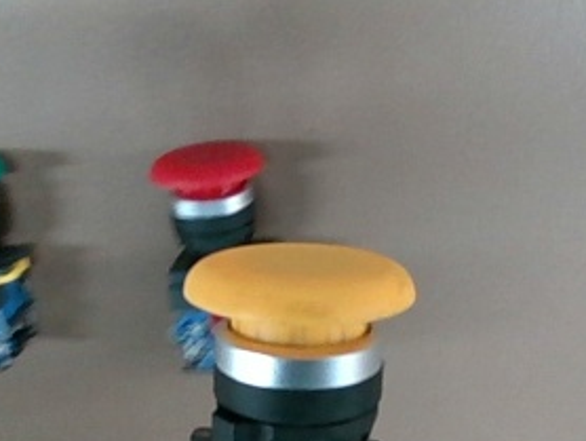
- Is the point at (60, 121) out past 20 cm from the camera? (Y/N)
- Y.
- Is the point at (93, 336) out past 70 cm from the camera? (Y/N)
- N.
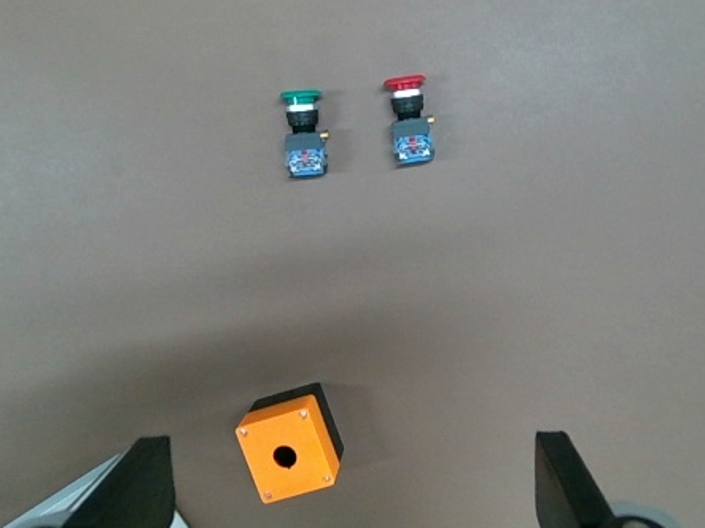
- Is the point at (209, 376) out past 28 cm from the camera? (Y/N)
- Y.
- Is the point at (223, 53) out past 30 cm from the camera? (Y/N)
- Y.
